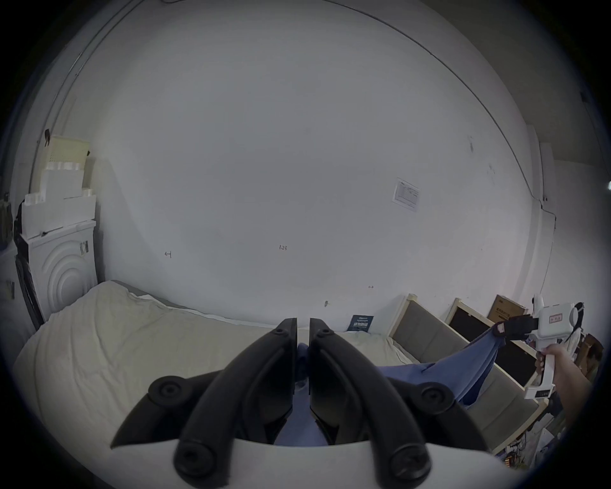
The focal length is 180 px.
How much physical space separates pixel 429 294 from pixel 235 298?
4.874 ft

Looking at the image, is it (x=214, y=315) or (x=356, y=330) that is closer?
(x=214, y=315)

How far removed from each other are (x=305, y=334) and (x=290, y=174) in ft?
2.939

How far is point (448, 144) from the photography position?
0.999 meters

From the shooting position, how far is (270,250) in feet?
3.071

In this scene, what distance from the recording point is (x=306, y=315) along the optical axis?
1.062m

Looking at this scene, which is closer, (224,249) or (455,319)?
(224,249)

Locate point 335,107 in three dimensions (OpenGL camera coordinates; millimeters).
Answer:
(165, 772, -815)

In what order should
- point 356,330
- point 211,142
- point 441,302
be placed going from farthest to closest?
point 441,302, point 356,330, point 211,142

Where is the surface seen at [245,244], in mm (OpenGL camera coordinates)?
(-314, 6, -904)

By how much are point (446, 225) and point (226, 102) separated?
1.720 meters

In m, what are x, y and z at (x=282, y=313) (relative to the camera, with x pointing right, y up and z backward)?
(-0.143, -0.411, -1.029)

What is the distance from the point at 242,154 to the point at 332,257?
736mm

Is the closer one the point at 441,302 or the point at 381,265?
the point at 381,265

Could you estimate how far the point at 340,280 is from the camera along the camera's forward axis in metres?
1.055

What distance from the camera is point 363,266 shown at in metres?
1.065

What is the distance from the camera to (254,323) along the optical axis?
94.9 centimetres

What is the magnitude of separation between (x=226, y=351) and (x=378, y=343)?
0.907m

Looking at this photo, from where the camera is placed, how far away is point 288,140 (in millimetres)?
822

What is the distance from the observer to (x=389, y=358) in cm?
83.9

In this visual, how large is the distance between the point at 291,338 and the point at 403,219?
46.41 inches

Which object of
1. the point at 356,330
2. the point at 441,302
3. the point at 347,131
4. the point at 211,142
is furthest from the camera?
the point at 441,302

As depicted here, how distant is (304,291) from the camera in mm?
1027
